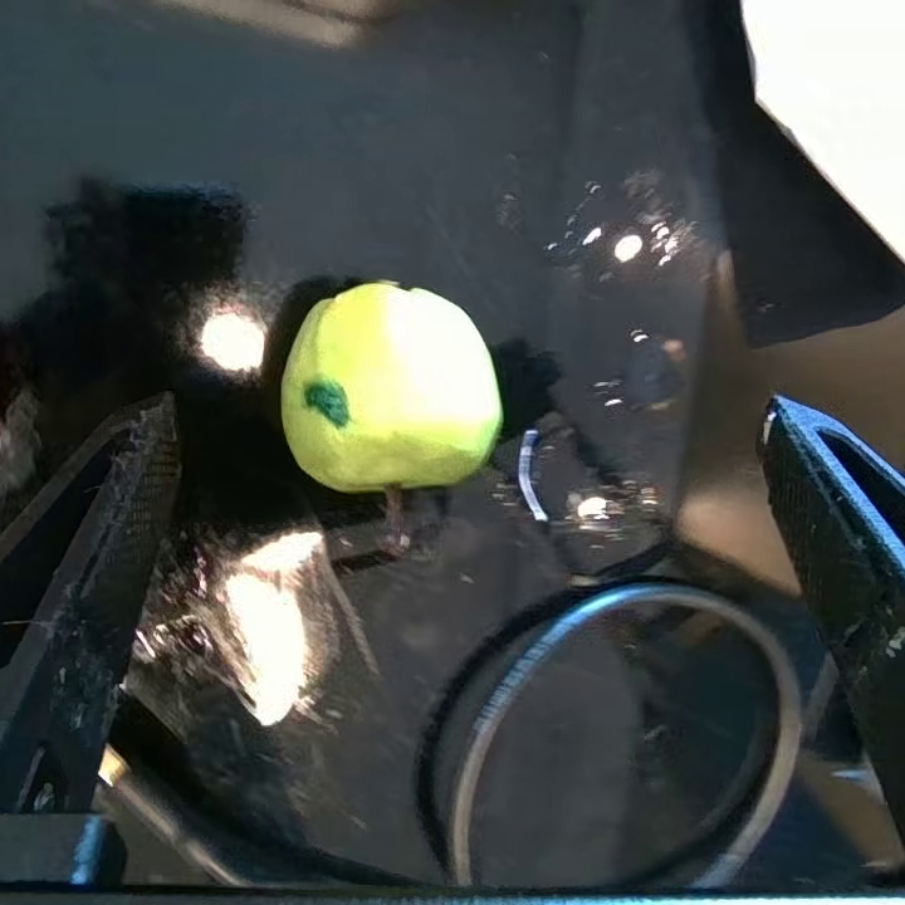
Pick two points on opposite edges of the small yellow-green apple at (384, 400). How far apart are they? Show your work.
Actual size ≈ 3.5 cm
Endpoints: (317, 482), (462, 309)
Size in pixels = √((462 - 317)² + (482 - 309)²) = 226 px
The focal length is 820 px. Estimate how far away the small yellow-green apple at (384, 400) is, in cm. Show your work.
Depth = focal length · actual size / size in pixels = 820 · 3.5 / 226 = 12.7 cm
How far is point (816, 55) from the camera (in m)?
0.153
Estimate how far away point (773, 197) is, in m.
0.167
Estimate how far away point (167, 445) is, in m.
0.117
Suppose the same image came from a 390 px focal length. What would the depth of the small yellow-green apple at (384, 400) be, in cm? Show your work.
Depth = focal length · actual size / size in pixels = 390 · 3.5 / 226 = 6.0 cm
